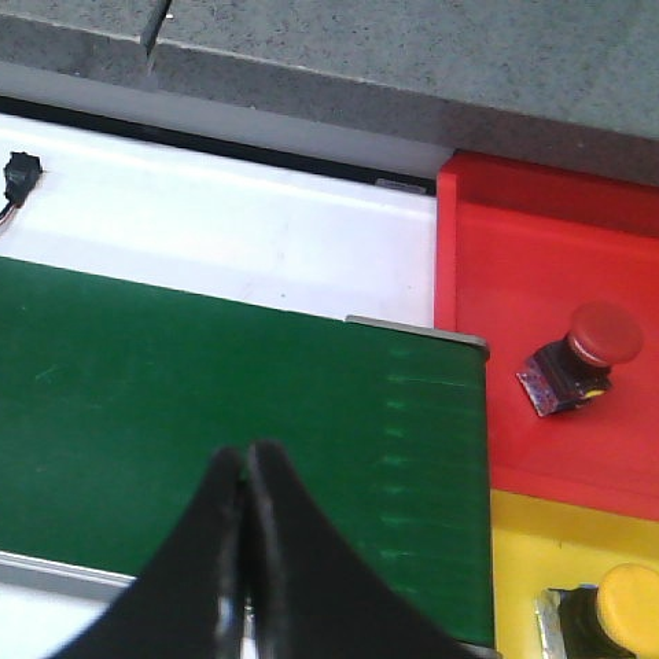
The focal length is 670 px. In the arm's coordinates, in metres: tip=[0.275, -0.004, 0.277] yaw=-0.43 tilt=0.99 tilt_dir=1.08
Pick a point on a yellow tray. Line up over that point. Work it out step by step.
Yellow tray: at (551, 545)
Going straight down, the gripper lands: below the image
Gap right in the image ≈ 0.189 m
Gap up in the image ≈ 0.075 m
Image right, in the arm's axes = (cos(yaw), sin(yaw)) = (cos(-0.43), sin(-0.43)) = (0.909, -0.417)
Image up, in the arm's axes = (-sin(yaw), cos(yaw)) = (0.417, 0.909)
Move = gap right × image right + gap up × image up = 0.189 × (0.909, -0.417) + 0.075 × (0.417, 0.909) = (0.203, -0.011) m
Target = tip + move = (0.275, -0.004) + (0.203, -0.011) = (0.478, -0.015) m
Distance to move = √(0.203² + (-0.011)²) = 0.203 m
Lined up already (within 0.02 m)? 0.203 ≥ 0.02, so no
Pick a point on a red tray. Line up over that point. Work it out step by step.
Red tray: at (536, 240)
Going straight down, the gripper lands: below the image
Gap right in the image ≈ 0.235 m
Gap up in the image ≈ 0.295 m
Image right, in the arm's axes = (cos(yaw), sin(yaw)) = (cos(-0.43), sin(-0.43)) = (0.909, -0.417)
Image up, in the arm's axes = (-sin(yaw), cos(yaw)) = (0.417, 0.909)
Move = gap right × image right + gap up × image up = 0.235 × (0.909, -0.417) + 0.295 × (0.417, 0.909) = (0.337, 0.170) m
Target = tip + move = (0.275, -0.004) + (0.337, 0.170) = (0.612, 0.166) m
Distance to move = √(0.337² + 0.170²) = 0.377 m
Lined up already (within 0.02 m)? 0.377 ≥ 0.02, so no
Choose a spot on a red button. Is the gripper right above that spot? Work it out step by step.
Red button: at (606, 337)
Going straight down, the gripper lands: below the image
Gap right in the image ≈ 0.208 m
Gap up in the image ≈ 0.161 m
Image right, in the arm's axes = (cos(yaw), sin(yaw)) = (cos(-0.43), sin(-0.43)) = (0.909, -0.417)
Image up, in the arm's axes = (-sin(yaw), cos(yaw)) = (0.417, 0.909)
Move = gap right × image right + gap up × image up = 0.208 × (0.909, -0.417) + 0.161 × (0.417, 0.909) = (0.256, 0.060) m
Target = tip + move = (0.275, -0.004) + (0.256, 0.060) = (0.531, 0.056) m
Distance to move = √(0.256² + 0.060²) = 0.263 m
Lined up (within 0.02 m)? 0.263 ≥ 0.02, so no
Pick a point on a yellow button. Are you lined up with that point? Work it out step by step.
Yellow button: at (639, 604)
Going straight down, the gripper lands: below the image
Gap right in the image ≈ 0.182 m
Gap up in the image ≈ 0.027 m
Image right, in the arm's axes = (cos(yaw), sin(yaw)) = (cos(-0.43), sin(-0.43)) = (0.909, -0.417)
Image up, in the arm's axes = (-sin(yaw), cos(yaw)) = (0.417, 0.909)
Move = gap right × image right + gap up × image up = 0.182 × (0.909, -0.417) + 0.027 × (0.417, 0.909) = (0.177, -0.051) m
Target = tip + move = (0.275, -0.004) + (0.177, -0.051) = (0.452, -0.055) m
Distance to move = √(0.177² + (-0.051)²) = 0.184 m
Lined up (within 0.02 m)? 0.184 ≥ 0.02, so no
